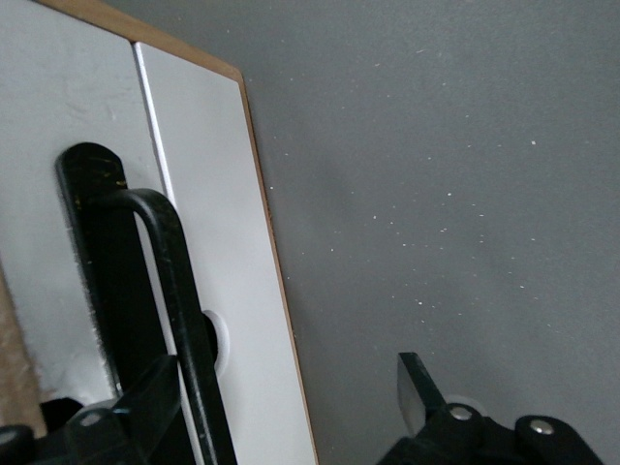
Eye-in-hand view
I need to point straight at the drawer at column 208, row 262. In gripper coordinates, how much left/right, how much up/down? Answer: Left: 4.7 centimeters, then up: 4.5 centimeters.
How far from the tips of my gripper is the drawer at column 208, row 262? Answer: 7.9 centimeters.
